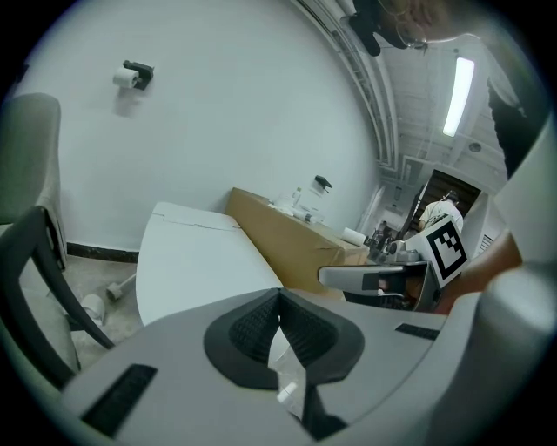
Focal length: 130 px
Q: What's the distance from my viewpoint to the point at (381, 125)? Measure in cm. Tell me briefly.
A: Measured from the camera, the point at (381, 125) is 157 centimetres away.
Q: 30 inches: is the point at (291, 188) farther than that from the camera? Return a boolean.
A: true
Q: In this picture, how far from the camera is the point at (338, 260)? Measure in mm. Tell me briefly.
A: Measured from the camera, the point at (338, 260) is 339 millimetres away.
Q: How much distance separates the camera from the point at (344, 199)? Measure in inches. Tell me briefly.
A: The estimated depth of the point at (344, 199) from the camera is 82 inches.
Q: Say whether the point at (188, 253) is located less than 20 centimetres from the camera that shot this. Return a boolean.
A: false
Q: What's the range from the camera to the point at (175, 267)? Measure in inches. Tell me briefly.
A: The point at (175, 267) lies at roughly 10 inches from the camera.
